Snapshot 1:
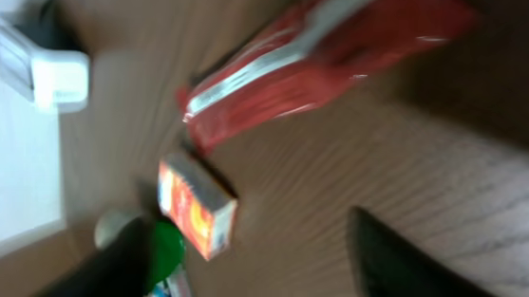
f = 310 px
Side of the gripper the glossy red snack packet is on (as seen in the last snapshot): right
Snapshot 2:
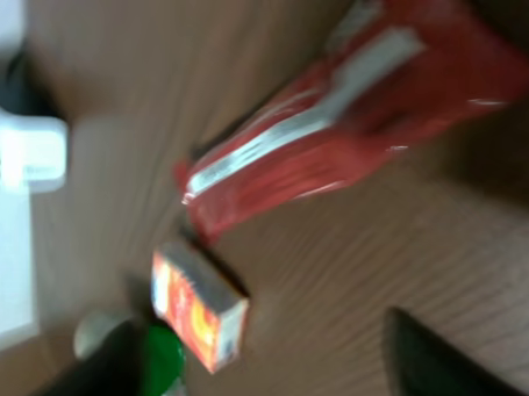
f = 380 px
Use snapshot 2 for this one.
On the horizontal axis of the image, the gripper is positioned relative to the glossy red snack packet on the left.
